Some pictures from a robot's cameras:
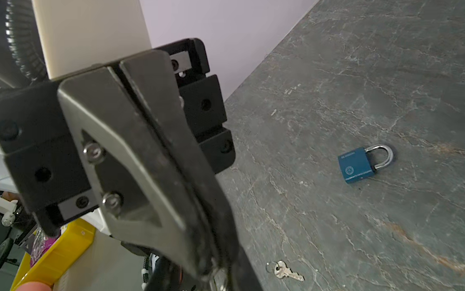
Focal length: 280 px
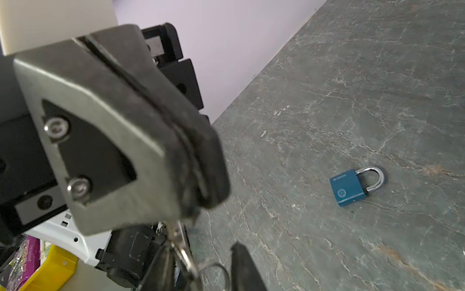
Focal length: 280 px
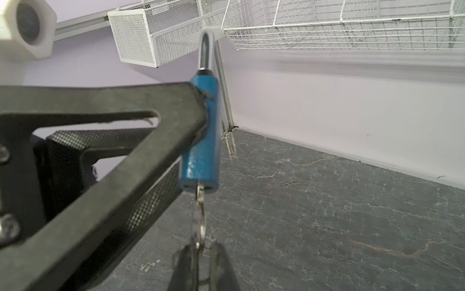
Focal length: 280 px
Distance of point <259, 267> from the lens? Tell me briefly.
That's 0.47 m.

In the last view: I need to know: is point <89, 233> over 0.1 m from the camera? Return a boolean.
False

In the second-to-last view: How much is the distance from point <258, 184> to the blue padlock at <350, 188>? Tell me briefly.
I get 0.16 m.

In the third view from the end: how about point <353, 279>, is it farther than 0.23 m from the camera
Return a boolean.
True

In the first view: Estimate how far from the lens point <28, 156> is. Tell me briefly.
Maybe 0.11 m.

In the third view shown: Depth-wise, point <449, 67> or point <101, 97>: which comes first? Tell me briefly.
It looks like point <101, 97> is nearer.

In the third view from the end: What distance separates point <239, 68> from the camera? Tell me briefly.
The camera is 0.72 m from point <239, 68>.

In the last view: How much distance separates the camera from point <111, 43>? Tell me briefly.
Roughly 0.57 m.

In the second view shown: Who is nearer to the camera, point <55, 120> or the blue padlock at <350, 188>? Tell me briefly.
I'd say point <55, 120>.

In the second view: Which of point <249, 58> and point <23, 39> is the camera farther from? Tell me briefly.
Point <249, 58> is farther.

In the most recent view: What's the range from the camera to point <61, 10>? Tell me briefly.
Roughly 0.48 m.

